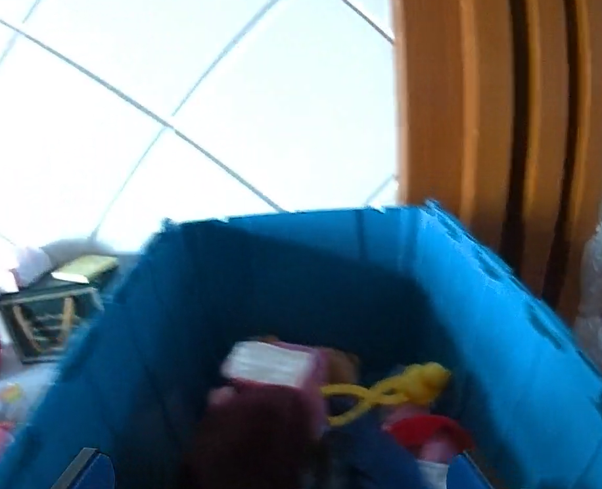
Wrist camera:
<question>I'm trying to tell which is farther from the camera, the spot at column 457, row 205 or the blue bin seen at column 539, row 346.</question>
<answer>The spot at column 457, row 205</answer>
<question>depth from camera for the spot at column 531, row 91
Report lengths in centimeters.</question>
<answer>~65.8 cm</answer>
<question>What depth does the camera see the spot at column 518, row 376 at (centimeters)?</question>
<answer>~30.7 cm</answer>
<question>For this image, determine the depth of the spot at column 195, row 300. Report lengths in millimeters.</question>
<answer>~599 mm</answer>
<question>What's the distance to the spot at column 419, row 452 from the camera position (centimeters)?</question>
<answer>~34.7 cm</answer>
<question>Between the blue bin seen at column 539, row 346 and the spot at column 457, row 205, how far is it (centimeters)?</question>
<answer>~51.6 cm</answer>
